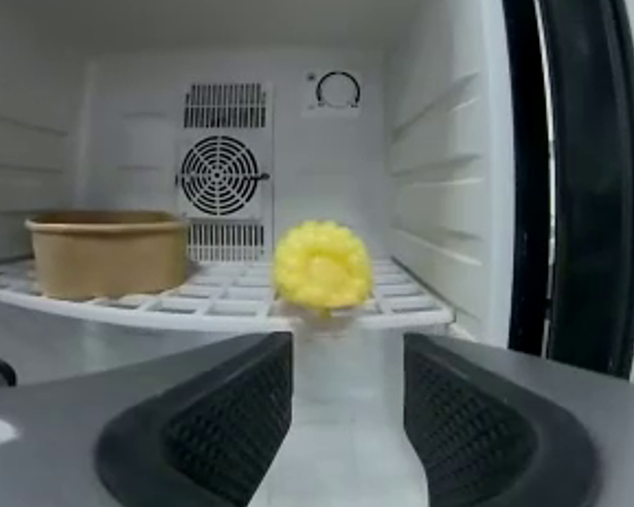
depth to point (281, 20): 25.6 centimetres
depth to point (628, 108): 8.7 centimetres
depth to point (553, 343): 12.8 centimetres
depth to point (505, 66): 12.4 centimetres
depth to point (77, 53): 28.5 centimetres
